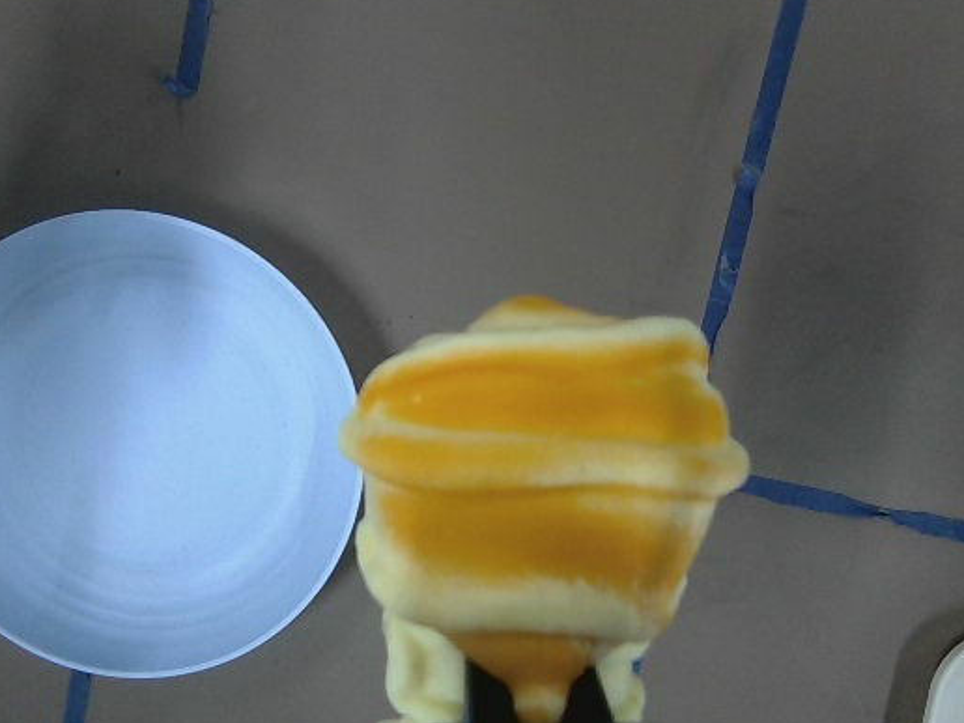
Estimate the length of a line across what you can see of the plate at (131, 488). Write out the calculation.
Real size ≈ 20.2 cm
Edge pixels: (127, 212), (127, 677)
Apparent size = 677 - 212 = 465 px
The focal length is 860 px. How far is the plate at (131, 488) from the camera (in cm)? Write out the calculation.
Distance = focal length * real size / apparent size = 860 * 20.2 / 465 = 37.4 cm
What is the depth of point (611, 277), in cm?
37.4
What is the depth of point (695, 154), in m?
0.37
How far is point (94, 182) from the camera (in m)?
0.38
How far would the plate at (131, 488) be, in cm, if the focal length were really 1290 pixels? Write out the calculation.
Distance = focal length * real size / apparent size = 1290 * 20.2 / 465 = 56.0 cm
